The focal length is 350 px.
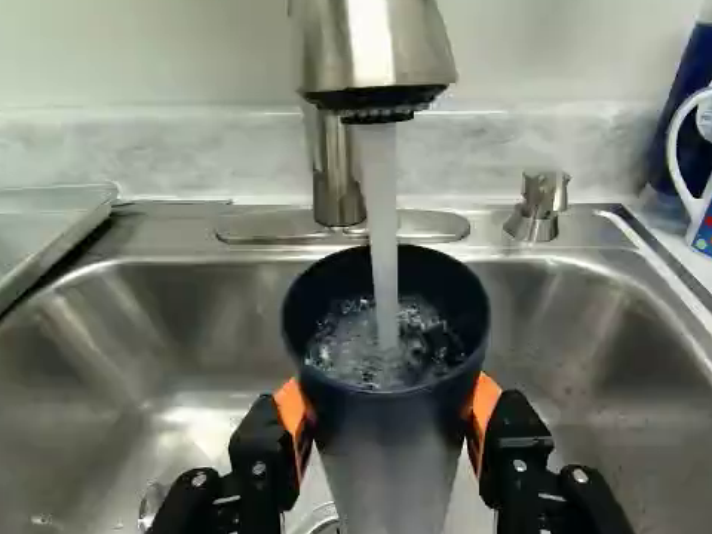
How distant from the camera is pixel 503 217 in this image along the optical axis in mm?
380

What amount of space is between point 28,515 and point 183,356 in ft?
0.59

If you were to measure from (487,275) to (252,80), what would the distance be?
318 millimetres

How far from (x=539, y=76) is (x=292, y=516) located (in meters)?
0.53

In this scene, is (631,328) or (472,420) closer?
(472,420)

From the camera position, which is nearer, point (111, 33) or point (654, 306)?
point (654, 306)

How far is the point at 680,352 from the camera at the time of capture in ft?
0.78

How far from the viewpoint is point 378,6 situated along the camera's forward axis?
111 millimetres

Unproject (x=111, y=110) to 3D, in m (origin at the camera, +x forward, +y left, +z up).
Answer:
(0.431, 0.263, 0.167)

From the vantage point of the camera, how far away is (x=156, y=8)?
384 mm

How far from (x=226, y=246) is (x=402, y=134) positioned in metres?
0.22

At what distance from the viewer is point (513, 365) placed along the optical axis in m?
0.38

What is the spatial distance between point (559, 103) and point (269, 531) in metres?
0.45

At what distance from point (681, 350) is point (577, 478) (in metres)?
0.21

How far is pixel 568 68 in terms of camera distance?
377 mm

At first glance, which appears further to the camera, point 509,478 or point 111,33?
point 111,33

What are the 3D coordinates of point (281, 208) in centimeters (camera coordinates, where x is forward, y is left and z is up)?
(41.9, 8.3, 6.3)

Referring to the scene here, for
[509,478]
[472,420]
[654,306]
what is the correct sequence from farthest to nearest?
[654,306] > [472,420] > [509,478]

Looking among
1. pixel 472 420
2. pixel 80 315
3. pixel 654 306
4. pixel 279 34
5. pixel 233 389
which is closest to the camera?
pixel 472 420

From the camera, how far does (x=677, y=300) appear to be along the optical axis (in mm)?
265

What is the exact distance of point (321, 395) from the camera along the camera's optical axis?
10.4cm

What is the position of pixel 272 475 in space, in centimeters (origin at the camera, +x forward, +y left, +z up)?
(11.6, 2.9, -7.1)

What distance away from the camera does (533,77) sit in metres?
0.39
